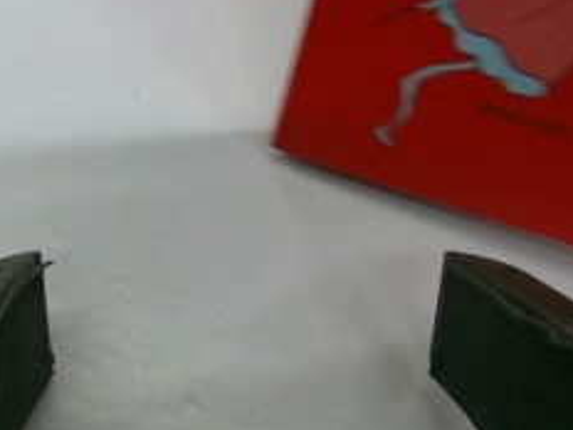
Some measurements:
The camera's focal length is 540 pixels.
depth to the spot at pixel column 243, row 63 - 6.1 inches.
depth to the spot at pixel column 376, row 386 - 4.3 inches.
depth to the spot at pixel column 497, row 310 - 3.2 inches.
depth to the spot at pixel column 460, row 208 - 5.2 inches.
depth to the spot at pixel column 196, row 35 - 6.2 inches.
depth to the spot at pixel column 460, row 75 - 4.5 inches.
